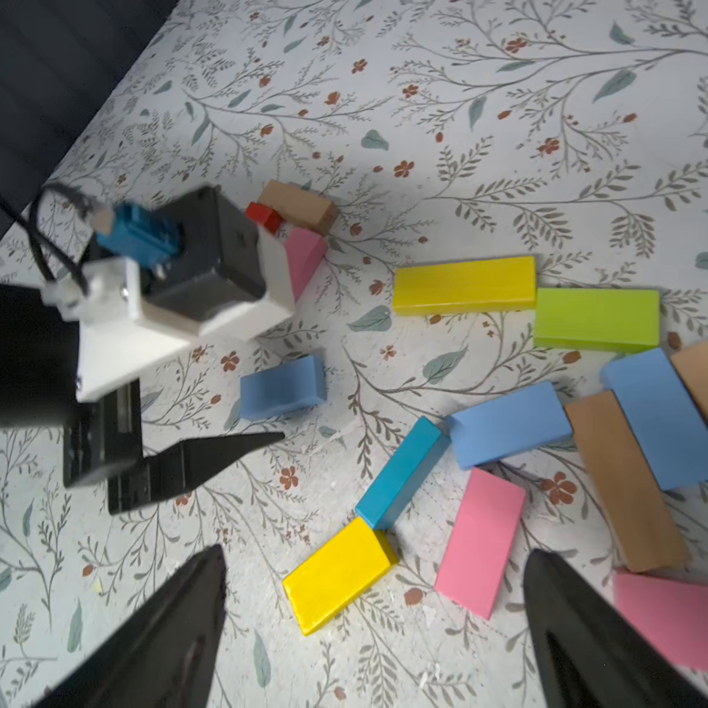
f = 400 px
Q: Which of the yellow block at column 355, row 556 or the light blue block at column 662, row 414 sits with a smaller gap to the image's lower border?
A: the yellow block
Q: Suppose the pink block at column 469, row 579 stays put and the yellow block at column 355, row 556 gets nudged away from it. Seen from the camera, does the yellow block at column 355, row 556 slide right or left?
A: left
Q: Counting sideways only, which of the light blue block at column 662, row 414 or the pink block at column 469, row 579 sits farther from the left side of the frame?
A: the light blue block
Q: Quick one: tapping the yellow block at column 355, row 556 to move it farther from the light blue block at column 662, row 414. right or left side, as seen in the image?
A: right
